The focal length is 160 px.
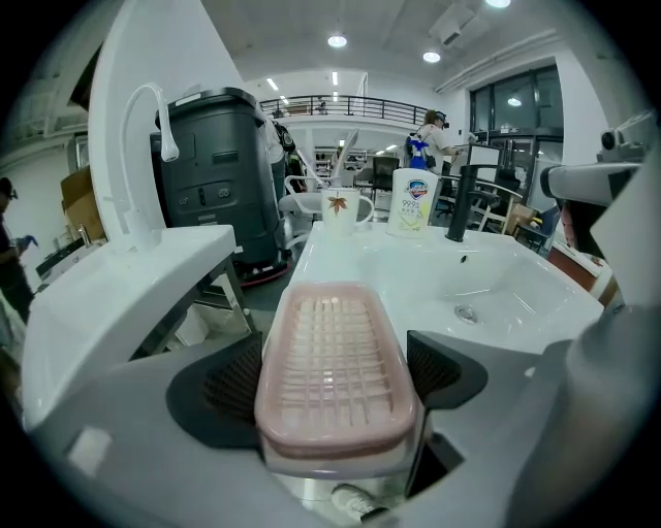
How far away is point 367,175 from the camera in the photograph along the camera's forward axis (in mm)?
2864

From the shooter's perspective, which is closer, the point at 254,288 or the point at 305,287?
the point at 305,287

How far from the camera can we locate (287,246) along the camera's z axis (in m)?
1.147

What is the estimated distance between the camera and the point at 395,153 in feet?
15.546

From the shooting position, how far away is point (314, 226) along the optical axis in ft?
1.150

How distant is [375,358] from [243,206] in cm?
79.8

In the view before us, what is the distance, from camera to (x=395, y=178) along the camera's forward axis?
0.275 metres

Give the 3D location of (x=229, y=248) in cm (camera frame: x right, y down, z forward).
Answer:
(-21.5, -2.8, 28.8)

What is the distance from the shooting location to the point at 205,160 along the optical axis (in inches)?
19.60

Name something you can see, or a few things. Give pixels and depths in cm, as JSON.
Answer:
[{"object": "pink soap dish", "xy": [333, 366], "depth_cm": 9.0}]

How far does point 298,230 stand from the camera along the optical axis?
132.8cm

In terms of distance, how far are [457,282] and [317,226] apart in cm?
34.7

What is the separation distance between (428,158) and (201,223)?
2148 millimetres

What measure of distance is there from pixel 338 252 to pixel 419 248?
16.7 cm

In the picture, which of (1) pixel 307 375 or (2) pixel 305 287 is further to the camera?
(2) pixel 305 287

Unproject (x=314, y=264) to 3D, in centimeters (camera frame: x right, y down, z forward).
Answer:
(-2.7, 0.4, 21.5)

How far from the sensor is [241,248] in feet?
2.431

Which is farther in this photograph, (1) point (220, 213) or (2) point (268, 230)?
(2) point (268, 230)
